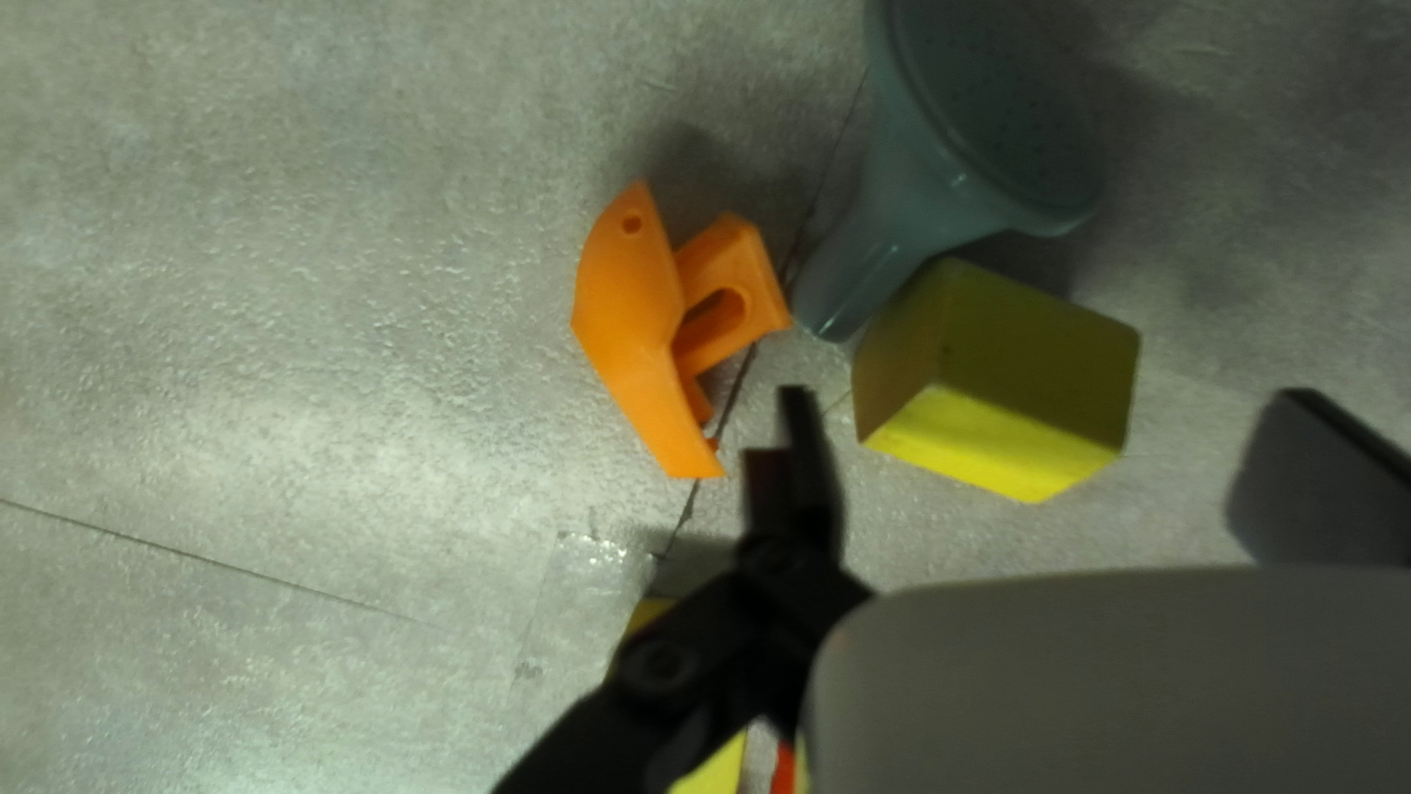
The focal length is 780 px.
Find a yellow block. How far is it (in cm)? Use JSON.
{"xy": [999, 375], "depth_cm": 13.8}
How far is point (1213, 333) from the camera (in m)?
0.17
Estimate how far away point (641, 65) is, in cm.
15.4
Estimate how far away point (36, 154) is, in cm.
15.9
